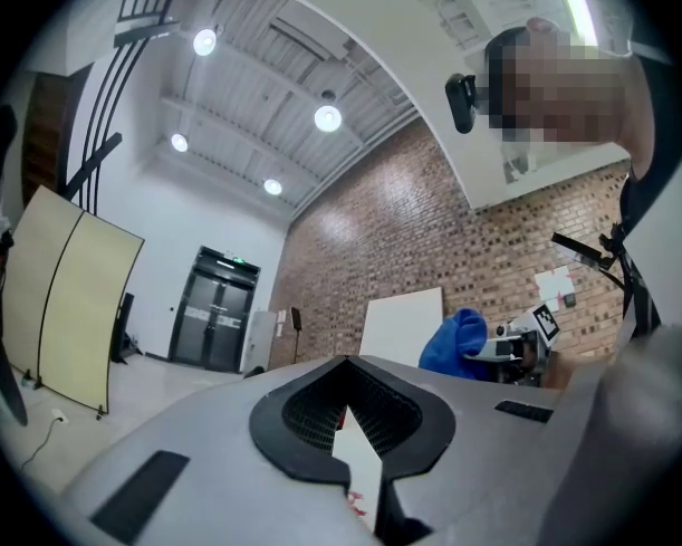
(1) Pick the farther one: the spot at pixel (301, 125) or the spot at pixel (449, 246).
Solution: The spot at pixel (301, 125)
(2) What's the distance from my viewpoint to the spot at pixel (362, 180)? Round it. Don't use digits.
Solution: Three hundred thirty-four centimetres
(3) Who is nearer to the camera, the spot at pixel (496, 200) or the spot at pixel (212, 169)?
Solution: The spot at pixel (496, 200)
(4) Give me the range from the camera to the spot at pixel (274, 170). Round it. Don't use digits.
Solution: Four hundred seventy-five centimetres
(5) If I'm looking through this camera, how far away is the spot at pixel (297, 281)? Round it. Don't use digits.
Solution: Three hundred ninety centimetres
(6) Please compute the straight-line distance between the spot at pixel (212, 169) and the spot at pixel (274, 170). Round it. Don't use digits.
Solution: Two hundred thirteen centimetres
